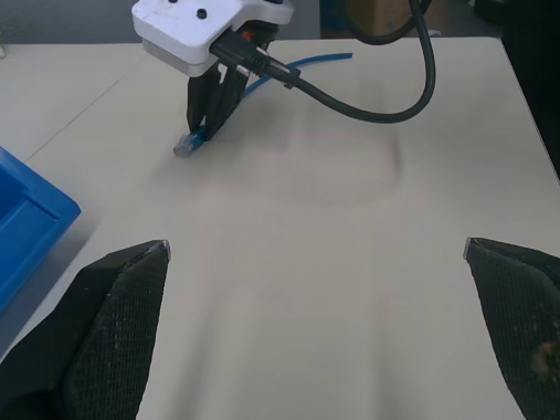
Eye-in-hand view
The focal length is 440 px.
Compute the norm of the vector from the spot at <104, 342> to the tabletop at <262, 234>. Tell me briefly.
Close to 0.194 metres.
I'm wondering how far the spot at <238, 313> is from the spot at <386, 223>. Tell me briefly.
Best guess: 0.102 metres.
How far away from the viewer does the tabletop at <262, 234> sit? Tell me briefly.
Around 0.260 metres.
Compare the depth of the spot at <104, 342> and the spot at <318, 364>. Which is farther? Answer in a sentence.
The spot at <318, 364> is the more distant one.
